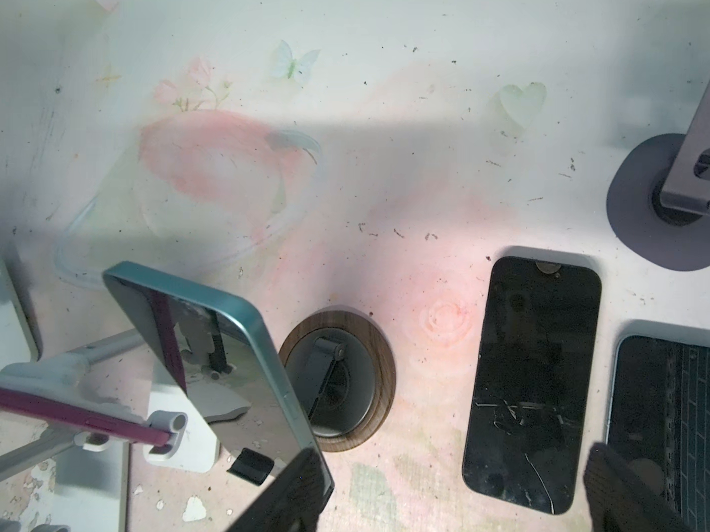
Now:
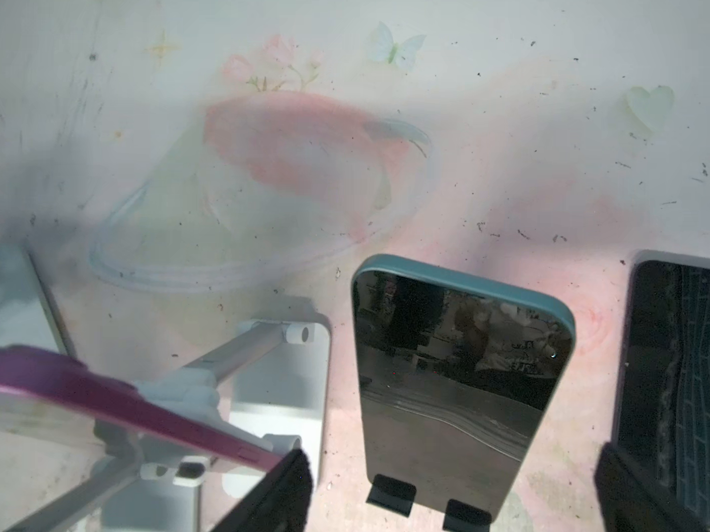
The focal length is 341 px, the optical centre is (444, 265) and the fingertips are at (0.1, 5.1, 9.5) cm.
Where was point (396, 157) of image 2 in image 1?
[291, 165]
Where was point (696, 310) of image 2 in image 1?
[549, 304]
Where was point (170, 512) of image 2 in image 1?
[104, 474]
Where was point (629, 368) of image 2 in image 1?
[486, 360]
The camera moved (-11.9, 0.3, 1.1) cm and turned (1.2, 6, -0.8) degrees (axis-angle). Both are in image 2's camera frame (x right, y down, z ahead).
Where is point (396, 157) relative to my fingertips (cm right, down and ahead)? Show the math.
Same point in image 1: (291, 165)
Lens distortion: small
Without the rotation = (291, 165) rotated by (-1.2, -6, 0.8) degrees = (248, 165)
Shift in x = 248 - 396 = -148 px
Pixels from centre = 248 - 444 = -196 px
Depth = (focal length × move right - pixels from centre × move ahead) / shift = (341 × (-11.9) - (-196) × 1.1) / (-148) = (-4057.9 - (-215.6)) / (-148) = -3842.3 / (-148) = 26.0 cm
Right of the camera ≈ -3.7 cm
Down from the camera ≈ -7.7 cm
From the fingertips = (right, down, depth) - fingertips = (-3.7, -7.7, 26.0) - (0.1, 5.1, 9.5) = (-3.8, -12.8, 16.5) cm
If I closed now, would that point be between the fingertips? no
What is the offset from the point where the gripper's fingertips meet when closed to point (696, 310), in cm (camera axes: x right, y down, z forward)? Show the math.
Same point in image 1: (549, 304)
Lens distortion: small
Without the rotation = (549, 304) rotated by (-1.2, -6, 0.8) degrees = (511, 311)
Shift in x = 511 - 696 = -185 px
Pixels from centre = 511 - 444 = 67 px
Depth = (focal length × move right - pixels from centre × move ahead) / shift = (341 × (-11.9) - 67 × 1.1) / (-185) = (-4057.9 - 73.7) / (-185) = -4131.6 / (-185) = 22.3 cm
Right of the camera ≈ 16.5 cm
Down from the camera ≈ 2.7 cm
From the fingertips = (right, down, depth) - fingertips = (16.5, 2.7, 22.3) - (0.1, 5.1, 9.5) = (16.4, -2.4, 12.8) cm
If I closed now, would that point be between the fingertips? no
